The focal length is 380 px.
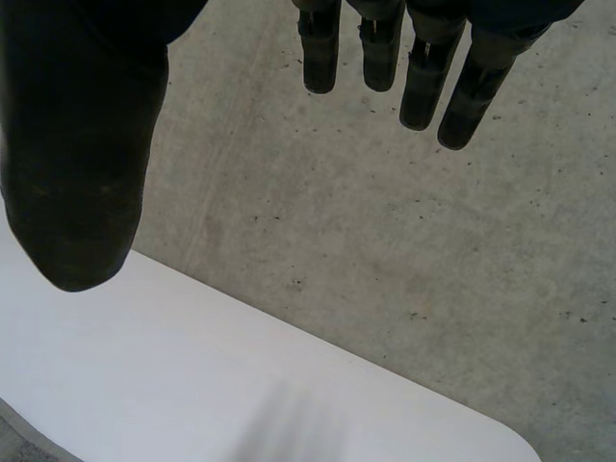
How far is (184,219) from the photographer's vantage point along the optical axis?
0.700 metres

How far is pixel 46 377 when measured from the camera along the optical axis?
382mm

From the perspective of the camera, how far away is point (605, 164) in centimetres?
54.4

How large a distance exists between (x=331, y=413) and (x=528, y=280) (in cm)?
36.5

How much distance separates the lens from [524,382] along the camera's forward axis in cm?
60.6

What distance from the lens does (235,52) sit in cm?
64.4

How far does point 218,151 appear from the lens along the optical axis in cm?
67.1

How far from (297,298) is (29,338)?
38.8 cm

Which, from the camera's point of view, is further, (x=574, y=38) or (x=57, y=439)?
(x=574, y=38)

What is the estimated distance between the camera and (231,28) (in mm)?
640

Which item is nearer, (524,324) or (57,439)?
(57,439)

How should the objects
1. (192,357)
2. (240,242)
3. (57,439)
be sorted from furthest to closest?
1. (240,242)
2. (192,357)
3. (57,439)

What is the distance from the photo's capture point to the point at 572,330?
22.90 inches

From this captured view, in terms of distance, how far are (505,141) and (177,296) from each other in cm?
57.0

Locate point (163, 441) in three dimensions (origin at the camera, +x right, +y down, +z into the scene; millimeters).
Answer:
(-138, 208, 367)

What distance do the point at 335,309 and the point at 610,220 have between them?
0.438 m

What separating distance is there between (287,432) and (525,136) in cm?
52.8

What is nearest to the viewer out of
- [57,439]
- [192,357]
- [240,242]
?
[57,439]

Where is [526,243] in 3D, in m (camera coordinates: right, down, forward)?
(0.341, 0.023, 0.581)

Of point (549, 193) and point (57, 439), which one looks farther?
point (549, 193)

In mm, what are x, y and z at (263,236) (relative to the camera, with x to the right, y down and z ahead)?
(-73, 15, 671)

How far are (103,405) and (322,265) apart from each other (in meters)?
0.380

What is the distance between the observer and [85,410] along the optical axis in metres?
0.366
